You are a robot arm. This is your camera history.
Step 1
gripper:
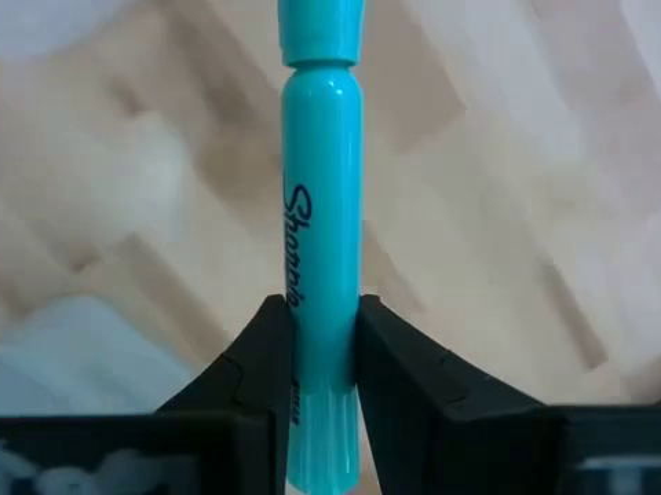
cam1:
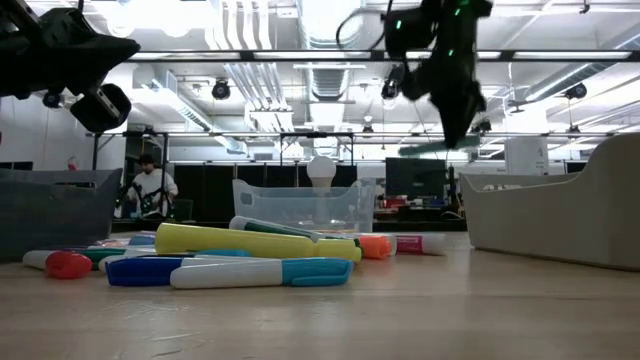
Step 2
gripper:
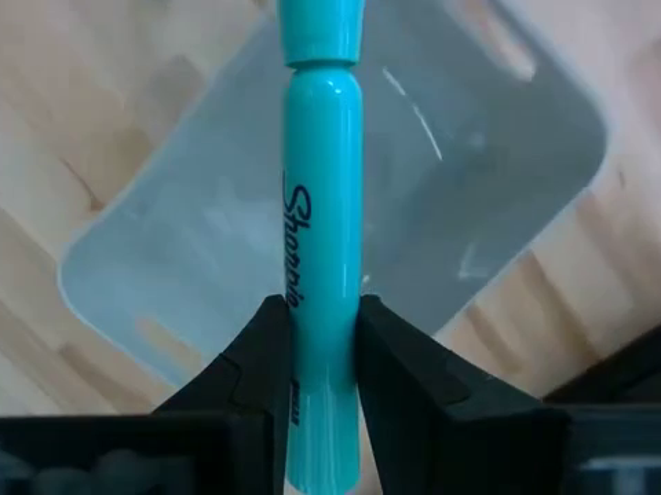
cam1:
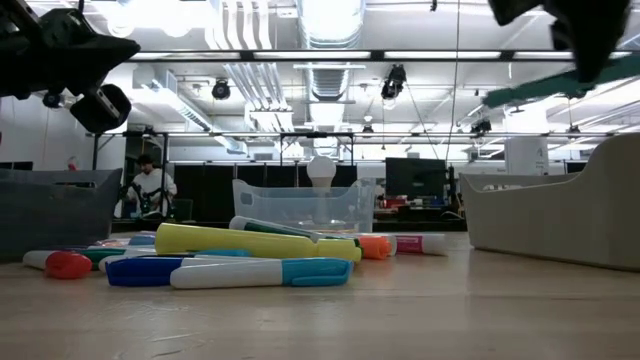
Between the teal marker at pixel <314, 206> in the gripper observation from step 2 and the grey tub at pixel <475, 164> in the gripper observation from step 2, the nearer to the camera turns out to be the teal marker.
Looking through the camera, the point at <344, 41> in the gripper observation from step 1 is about 8.4 cm away.
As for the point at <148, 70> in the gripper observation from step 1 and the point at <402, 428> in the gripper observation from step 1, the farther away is the point at <148, 70> in the gripper observation from step 1.
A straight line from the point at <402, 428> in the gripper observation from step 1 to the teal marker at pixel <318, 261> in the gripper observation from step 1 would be 3.4 cm long.
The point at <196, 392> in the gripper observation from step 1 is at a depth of 6.1 cm.
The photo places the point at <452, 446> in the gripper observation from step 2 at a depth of 5.9 cm.
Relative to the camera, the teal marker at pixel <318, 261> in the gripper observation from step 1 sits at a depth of 9.0 cm.
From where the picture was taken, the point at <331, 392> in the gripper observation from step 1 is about 9.5 cm away.
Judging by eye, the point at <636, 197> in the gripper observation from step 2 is 26.7 cm from the camera.
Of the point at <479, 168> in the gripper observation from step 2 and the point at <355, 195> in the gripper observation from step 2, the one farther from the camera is the point at <479, 168> in the gripper observation from step 2.
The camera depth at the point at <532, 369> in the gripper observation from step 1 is 28.4 cm.
